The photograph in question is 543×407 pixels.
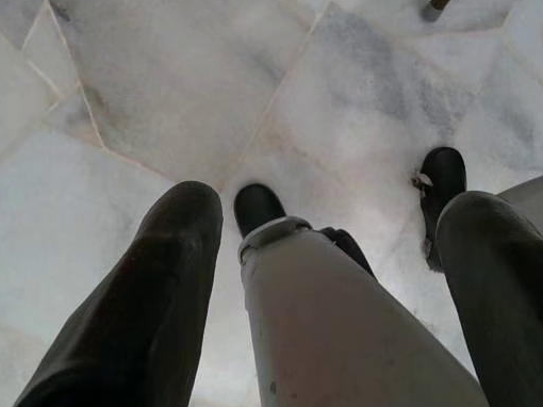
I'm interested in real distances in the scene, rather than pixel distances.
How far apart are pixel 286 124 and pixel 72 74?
302mm

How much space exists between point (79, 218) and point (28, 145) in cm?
12.0

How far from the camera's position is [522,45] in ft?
2.104

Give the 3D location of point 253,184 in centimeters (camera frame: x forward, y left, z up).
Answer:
(63.9, 2.5, 2.8)

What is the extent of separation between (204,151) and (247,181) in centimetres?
7.5

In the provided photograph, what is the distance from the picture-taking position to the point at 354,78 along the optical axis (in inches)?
24.83

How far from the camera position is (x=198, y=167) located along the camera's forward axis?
0.633m

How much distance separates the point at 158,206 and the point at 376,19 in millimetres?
619

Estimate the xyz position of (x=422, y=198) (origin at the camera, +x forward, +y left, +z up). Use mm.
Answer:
(660, -235, 8)

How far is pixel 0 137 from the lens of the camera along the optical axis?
0.610 metres

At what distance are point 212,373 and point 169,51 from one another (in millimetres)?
482

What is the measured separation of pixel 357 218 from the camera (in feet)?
2.160

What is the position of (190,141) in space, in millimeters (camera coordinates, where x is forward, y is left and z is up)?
(627, 116, 90)

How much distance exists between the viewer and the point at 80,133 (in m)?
0.615

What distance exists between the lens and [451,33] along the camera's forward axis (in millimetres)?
631

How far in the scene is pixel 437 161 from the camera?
0.640m

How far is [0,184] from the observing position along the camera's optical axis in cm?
61.8

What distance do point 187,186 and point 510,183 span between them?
69.6 centimetres
